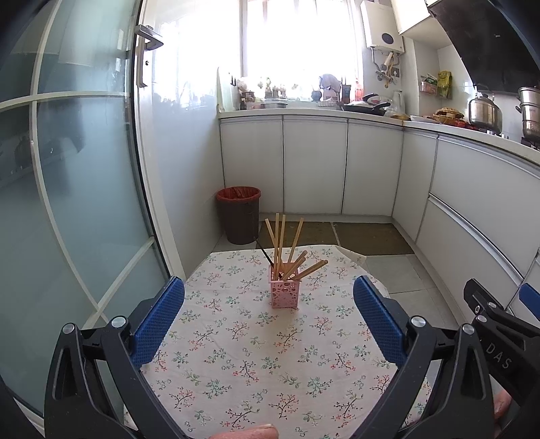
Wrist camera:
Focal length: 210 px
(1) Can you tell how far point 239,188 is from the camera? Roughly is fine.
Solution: Roughly 132 centimetres
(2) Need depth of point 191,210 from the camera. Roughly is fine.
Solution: Roughly 93 centimetres
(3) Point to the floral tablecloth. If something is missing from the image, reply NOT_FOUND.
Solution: 215,388
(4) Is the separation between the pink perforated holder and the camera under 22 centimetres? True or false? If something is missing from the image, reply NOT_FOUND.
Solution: False
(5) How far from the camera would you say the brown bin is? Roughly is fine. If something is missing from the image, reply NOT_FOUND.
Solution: Roughly 116 centimetres
